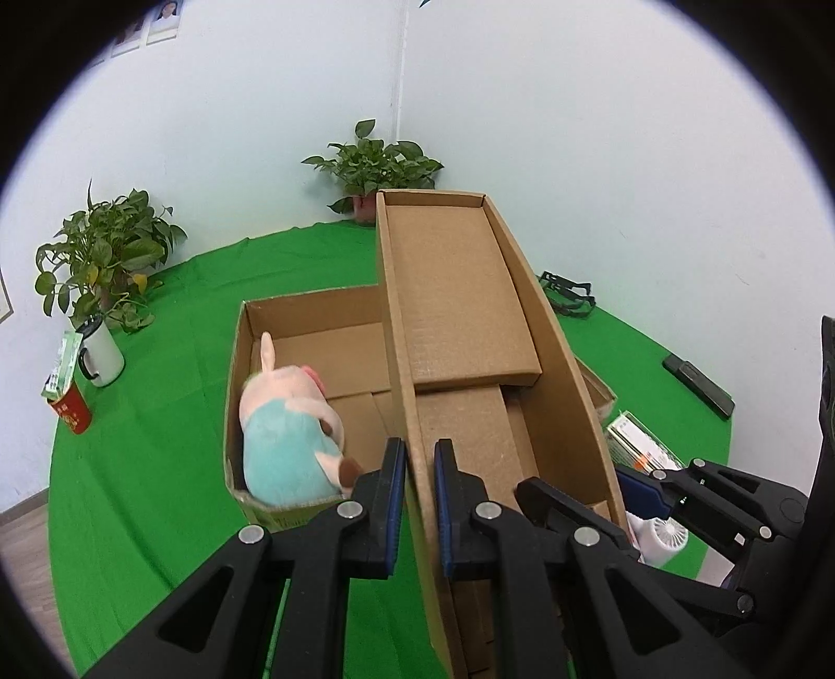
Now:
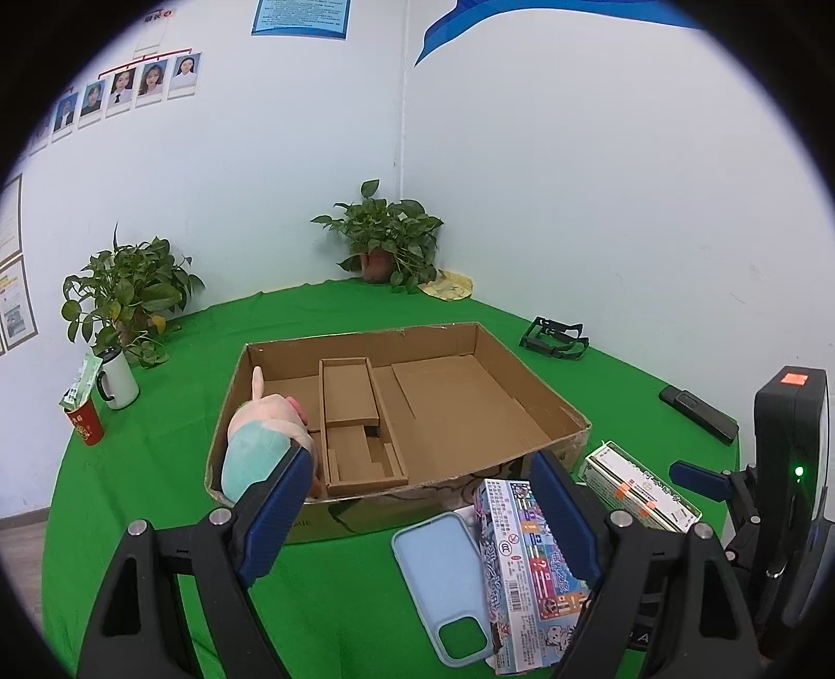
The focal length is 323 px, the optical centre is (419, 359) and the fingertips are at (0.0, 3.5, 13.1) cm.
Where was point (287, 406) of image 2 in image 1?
[306, 378]
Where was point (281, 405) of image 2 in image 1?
[300, 379]
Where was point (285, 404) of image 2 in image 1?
[303, 376]
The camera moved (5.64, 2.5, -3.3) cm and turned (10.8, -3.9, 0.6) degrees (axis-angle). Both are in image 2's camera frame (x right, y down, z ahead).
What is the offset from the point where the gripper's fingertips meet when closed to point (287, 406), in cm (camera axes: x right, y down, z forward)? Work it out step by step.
In image 1: (306, 378)
Lens distortion: too large to triangulate
Depth ≈ 32.8 cm
Right of the camera ≈ -14.4 cm
Down from the camera ≈ 5.1 cm
Offset = (right, down, depth) - fingertips = (-14.4, 5.1, 32.8) - (0.0, 3.5, 13.1) = (-14.4, 1.6, 19.7) cm
Between the fingers? no
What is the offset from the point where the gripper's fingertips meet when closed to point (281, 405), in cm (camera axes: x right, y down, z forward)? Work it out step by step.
In image 1: (300, 379)
Lens distortion: too large to triangulate
Depth ≈ 31.9 cm
Right of the camera ≈ -14.7 cm
Down from the camera ≈ 4.9 cm
Offset = (right, down, depth) - fingertips = (-14.7, 4.9, 31.9) - (0.0, 3.5, 13.1) = (-14.7, 1.4, 18.8) cm
Between the fingers? no
